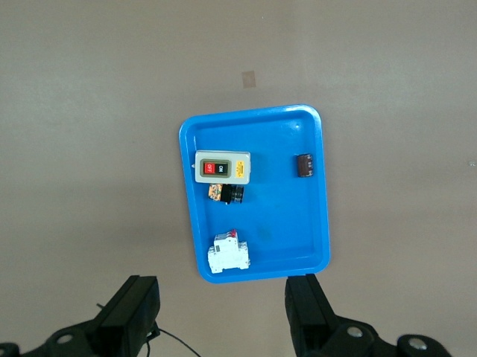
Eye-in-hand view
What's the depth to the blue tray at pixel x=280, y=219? 58.6 cm
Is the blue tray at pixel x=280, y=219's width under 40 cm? yes
